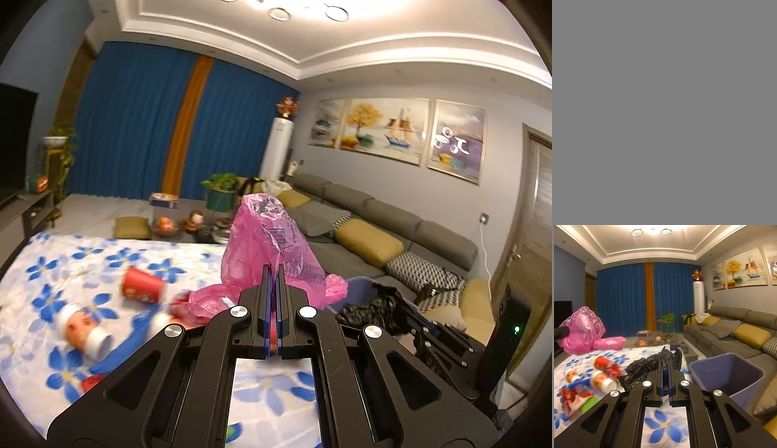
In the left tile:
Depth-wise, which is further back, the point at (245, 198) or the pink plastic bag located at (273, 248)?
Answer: the point at (245, 198)
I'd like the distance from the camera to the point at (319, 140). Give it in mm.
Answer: 3013 mm
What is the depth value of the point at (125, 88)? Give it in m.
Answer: 2.033 m
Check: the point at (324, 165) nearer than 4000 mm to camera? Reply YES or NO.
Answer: YES
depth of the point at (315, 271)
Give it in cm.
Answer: 14.2 cm
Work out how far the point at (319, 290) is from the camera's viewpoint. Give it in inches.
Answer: 5.6 in
